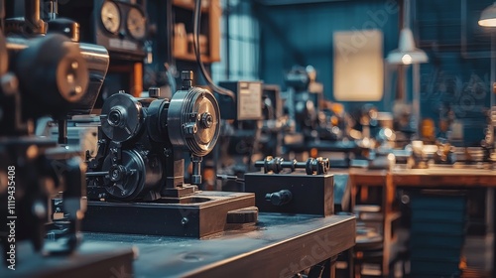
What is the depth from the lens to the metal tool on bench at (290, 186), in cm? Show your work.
Edge pixels: (244, 186), (333, 186)
True span parallel to the image plane ~ 33.0 cm
Span in the image = 333 - 244 = 89 px
Focal length ~ 740 px
Depth = focal length * true span / span in the image = 740 * 33.0 / 89 = 274.4 cm
